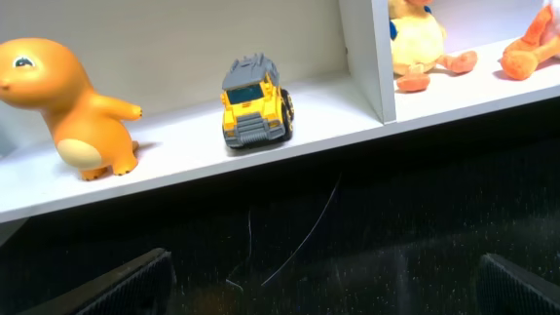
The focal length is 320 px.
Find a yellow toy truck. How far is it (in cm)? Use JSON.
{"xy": [258, 116], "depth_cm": 28.1}
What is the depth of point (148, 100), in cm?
46.4
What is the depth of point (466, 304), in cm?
23.3
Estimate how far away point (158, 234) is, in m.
0.388
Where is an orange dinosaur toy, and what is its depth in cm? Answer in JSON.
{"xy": [46, 86], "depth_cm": 26.5}
